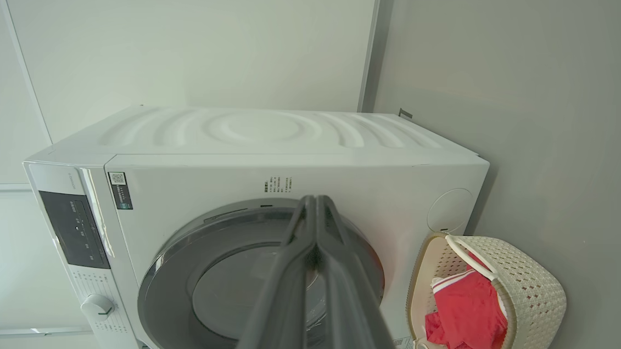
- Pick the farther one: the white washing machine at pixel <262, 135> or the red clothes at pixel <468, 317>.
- The white washing machine
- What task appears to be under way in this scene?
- Doing laundry
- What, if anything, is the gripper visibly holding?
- Nothing visible
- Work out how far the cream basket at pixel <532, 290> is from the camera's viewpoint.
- About 37.0cm
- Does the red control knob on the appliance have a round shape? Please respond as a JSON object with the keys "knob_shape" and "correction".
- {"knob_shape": "round", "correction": "The control knob is white, not red."}
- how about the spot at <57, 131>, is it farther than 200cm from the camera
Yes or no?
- No
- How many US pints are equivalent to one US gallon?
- 8 pints
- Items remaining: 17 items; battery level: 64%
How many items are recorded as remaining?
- 17 items
